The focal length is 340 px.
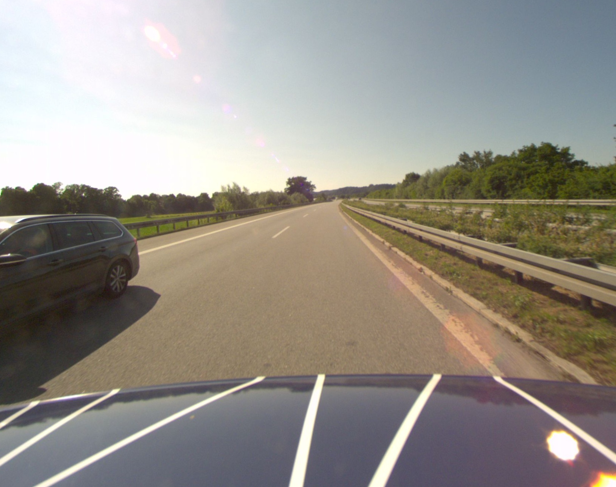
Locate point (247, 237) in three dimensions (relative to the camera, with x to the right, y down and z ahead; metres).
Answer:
(-2.72, -0.32, 15.98)

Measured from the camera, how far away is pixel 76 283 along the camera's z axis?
4.91 meters

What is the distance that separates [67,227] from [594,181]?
2946cm

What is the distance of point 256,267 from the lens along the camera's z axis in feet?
29.3

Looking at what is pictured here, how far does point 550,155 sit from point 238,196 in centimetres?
5802

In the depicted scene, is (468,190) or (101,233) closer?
(101,233)

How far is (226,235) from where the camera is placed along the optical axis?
17206 millimetres

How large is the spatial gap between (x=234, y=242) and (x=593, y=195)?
79.6 feet

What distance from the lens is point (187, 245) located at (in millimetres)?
13885

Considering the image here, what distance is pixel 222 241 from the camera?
14.8m

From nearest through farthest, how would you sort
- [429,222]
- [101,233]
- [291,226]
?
[101,233], [429,222], [291,226]

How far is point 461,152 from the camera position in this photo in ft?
247

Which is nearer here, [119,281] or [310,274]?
[119,281]

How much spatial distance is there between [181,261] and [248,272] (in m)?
2.92

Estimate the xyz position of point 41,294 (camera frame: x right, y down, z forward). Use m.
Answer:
(-3.20, 0.59, 4.38)

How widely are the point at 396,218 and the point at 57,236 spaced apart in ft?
36.9

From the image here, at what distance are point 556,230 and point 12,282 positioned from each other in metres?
7.90

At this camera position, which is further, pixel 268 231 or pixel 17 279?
pixel 268 231

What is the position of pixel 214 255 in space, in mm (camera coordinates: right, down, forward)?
(-2901, 336, 11047)

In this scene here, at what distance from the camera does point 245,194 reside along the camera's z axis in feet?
184

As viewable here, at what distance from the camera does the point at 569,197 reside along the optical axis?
24.2 metres

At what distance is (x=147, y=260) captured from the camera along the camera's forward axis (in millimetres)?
10521

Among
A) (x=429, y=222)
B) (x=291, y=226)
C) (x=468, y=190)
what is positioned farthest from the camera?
(x=468, y=190)
